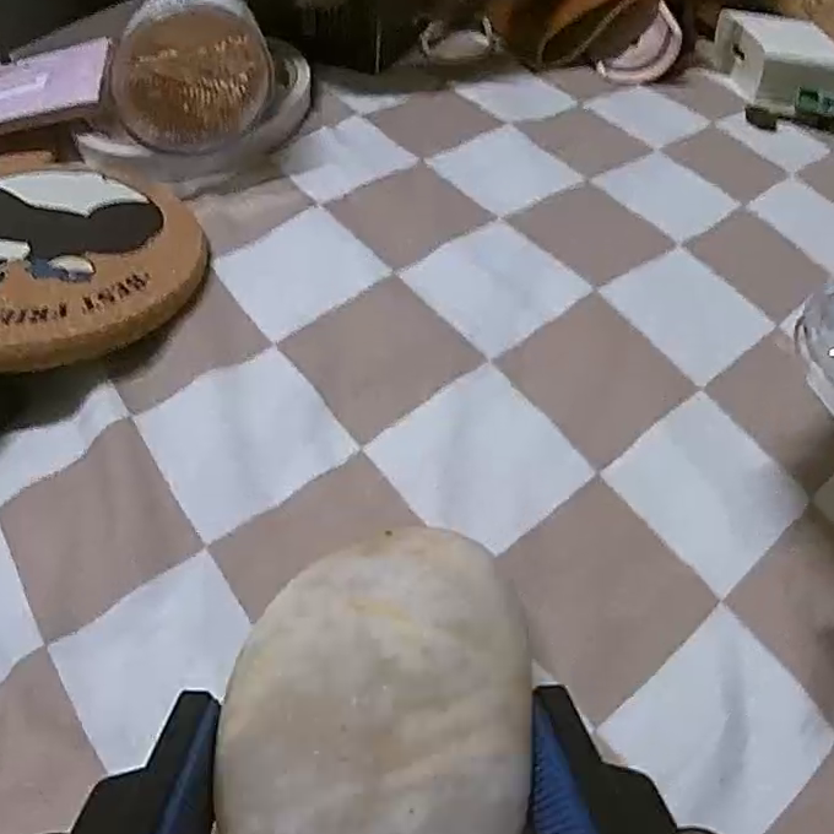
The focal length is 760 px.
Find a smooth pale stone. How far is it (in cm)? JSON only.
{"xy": [373, 756], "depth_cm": 9.5}
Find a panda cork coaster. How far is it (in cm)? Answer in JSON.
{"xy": [30, 265], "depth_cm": 16.8}
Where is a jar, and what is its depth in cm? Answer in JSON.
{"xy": [195, 69], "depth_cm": 18.6}
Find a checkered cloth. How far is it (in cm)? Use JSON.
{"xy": [496, 314], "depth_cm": 18.1}
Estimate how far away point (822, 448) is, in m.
0.157
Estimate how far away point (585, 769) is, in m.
0.089
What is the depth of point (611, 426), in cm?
16.2
